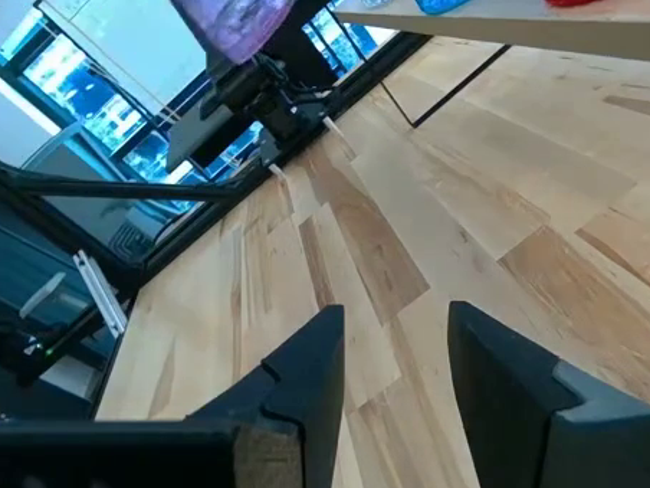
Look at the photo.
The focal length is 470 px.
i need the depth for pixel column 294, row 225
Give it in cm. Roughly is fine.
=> 55
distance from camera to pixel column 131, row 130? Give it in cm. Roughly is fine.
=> 354
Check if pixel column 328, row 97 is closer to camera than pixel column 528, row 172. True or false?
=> false
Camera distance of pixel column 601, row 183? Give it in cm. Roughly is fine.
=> 27
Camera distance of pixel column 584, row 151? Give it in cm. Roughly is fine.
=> 30
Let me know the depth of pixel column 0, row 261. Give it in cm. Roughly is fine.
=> 310
